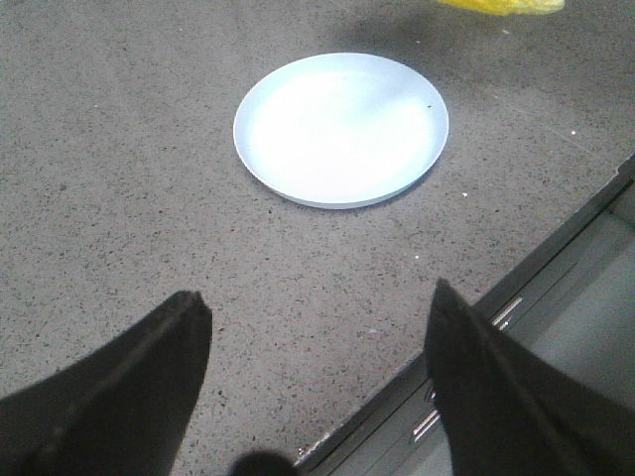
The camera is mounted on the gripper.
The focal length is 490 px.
Between point (x=197, y=36) and point (x=1, y=283), the one more in the foreground is point (x=1, y=283).
The distance from point (x=563, y=417) to point (x=531, y=36) is 51 centimeters.
Of point (x=531, y=36) and point (x=563, y=417), the more remote from the camera is point (x=531, y=36).
Along the camera's viewing axis, point (x=39, y=59) is 54 centimeters out.
Point (x=197, y=36) lies at a distance from point (x=1, y=283) of about 32 centimeters.
Of the pair point (x=243, y=298) and point (x=586, y=113), the one farther out is point (x=586, y=113).
Point (x=586, y=113) and point (x=39, y=59) are 56 centimeters apart.
